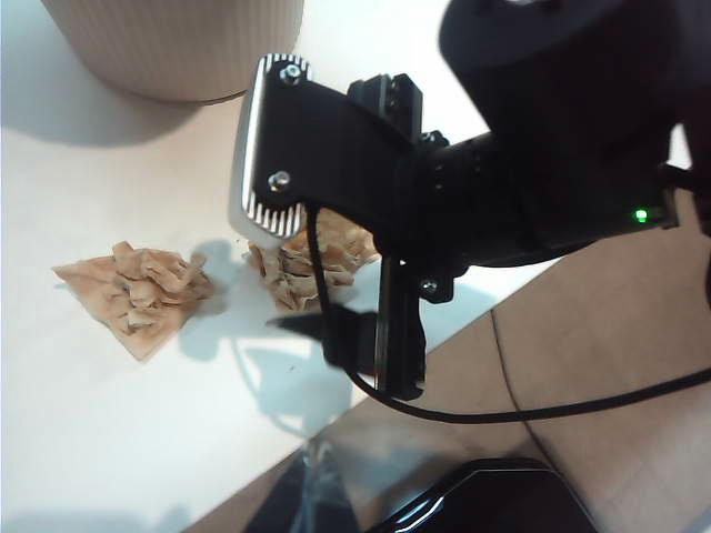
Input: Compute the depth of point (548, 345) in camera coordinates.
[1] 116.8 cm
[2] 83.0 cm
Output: 1
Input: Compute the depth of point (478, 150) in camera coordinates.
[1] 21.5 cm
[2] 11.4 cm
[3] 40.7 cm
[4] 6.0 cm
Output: 1
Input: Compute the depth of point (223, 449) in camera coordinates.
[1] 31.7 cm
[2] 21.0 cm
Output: 1
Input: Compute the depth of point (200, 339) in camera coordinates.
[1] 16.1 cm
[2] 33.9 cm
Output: 2
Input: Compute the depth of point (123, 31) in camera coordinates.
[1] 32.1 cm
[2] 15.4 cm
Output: 1
